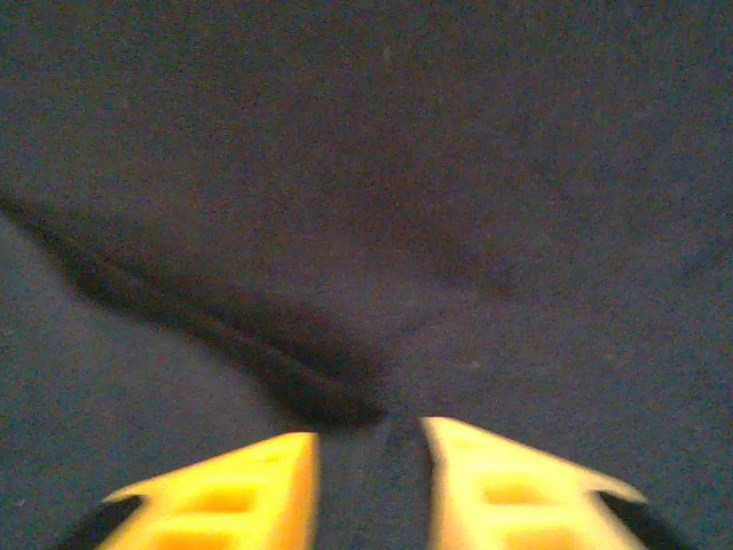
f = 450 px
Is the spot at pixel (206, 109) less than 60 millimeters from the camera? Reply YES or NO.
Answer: NO
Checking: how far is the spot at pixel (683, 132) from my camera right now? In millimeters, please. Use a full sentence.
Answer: Looking through the camera, the spot at pixel (683, 132) is about 112 millimeters away.
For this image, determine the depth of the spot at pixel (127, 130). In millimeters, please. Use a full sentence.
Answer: The camera depth at the spot at pixel (127, 130) is 127 millimeters.
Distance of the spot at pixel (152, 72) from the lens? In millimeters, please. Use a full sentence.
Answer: The camera is separated from the spot at pixel (152, 72) by 123 millimeters.
